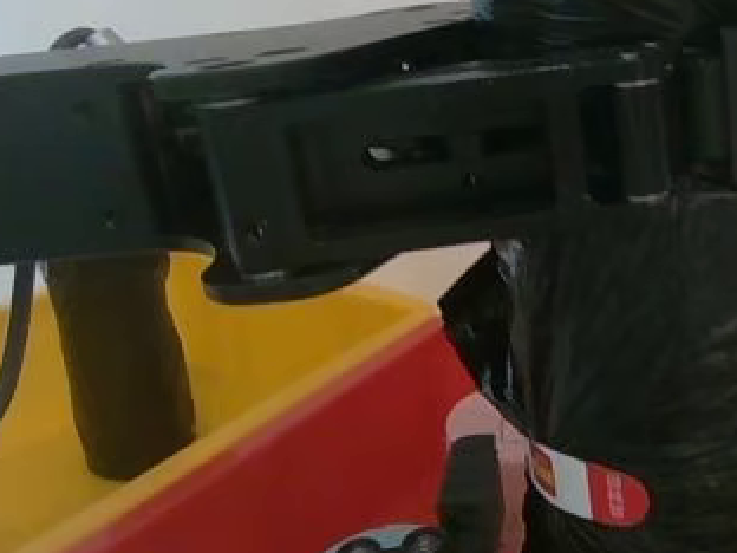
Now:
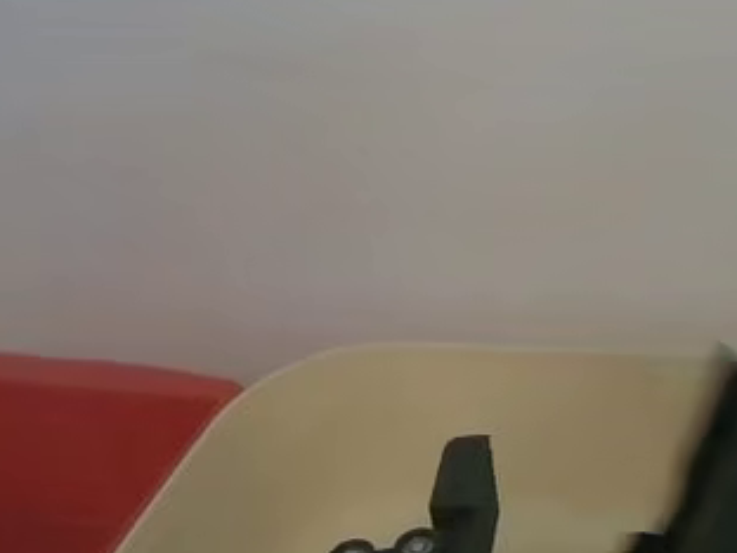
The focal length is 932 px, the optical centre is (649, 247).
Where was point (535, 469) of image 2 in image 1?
out of view
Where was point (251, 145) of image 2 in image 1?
out of view
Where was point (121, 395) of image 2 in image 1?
hidden
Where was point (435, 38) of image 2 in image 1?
out of view
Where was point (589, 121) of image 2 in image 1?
out of view
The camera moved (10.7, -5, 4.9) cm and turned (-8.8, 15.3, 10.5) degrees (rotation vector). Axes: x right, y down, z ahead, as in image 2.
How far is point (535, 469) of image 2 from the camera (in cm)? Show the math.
In image 1: out of view, so can't triangulate
Depth ~ 35.5 cm
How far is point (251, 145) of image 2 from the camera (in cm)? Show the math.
In image 1: out of view, so can't triangulate
Depth ~ 37.6 cm
